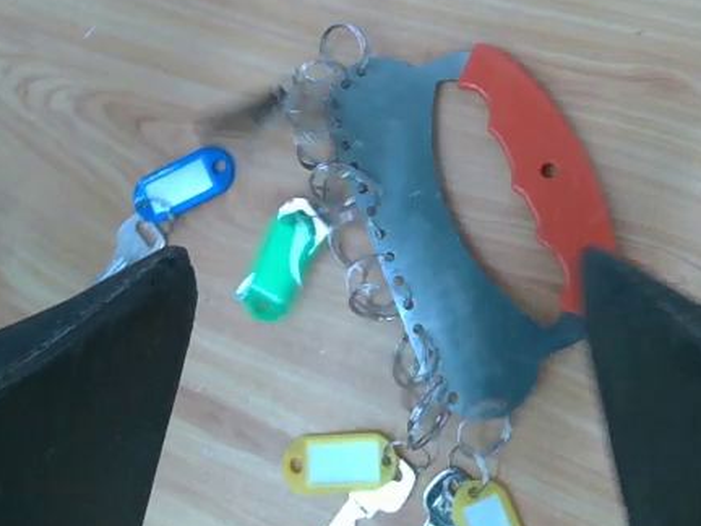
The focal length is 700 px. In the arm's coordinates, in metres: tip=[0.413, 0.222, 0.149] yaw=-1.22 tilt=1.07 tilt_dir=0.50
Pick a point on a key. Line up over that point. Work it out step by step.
Key: at (367, 502)
Going straight down, the gripper lands at: (464, 279)
Offset right in the picture ≈ -0.042 m
Offset up in the picture ≈ -0.087 m
Picture right, in the arm's axes = (cos(yaw), sin(yaw)) = (cos(-1.22), sin(-1.22)) = (0.344, -0.939)
Picture up, in the arm's axes = (-sin(yaw), cos(yaw)) = (0.939, 0.344)
Move = offset right × picture right + offset up × picture up = -0.042 × (0.344, -0.939) + (-0.087) × (0.939, 0.344) = (-0.096, 0.010) m
New position = tip + move = (0.413, 0.222) + (-0.096, 0.010) = (0.317, 0.232) m
Distance to move = √((-0.096)² + 0.010²) = 0.097 m
Lined up to begin with (within 0.02 m)? 0.097 ≥ 0.02, so no
